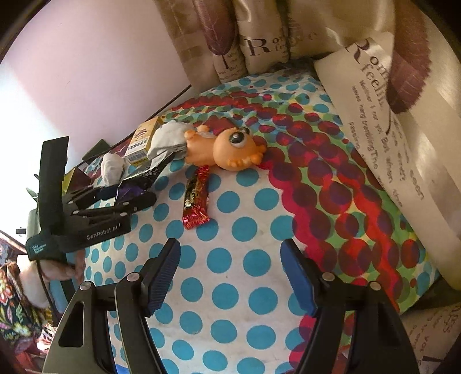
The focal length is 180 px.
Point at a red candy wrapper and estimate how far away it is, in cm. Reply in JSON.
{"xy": [194, 215], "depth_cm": 17.0}
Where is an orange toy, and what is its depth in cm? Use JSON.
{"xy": [234, 151], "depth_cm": 16.1}
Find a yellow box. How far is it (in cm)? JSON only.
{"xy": [140, 144], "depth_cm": 24.4}
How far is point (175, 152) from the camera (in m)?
0.209
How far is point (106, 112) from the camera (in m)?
0.295
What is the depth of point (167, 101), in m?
0.322
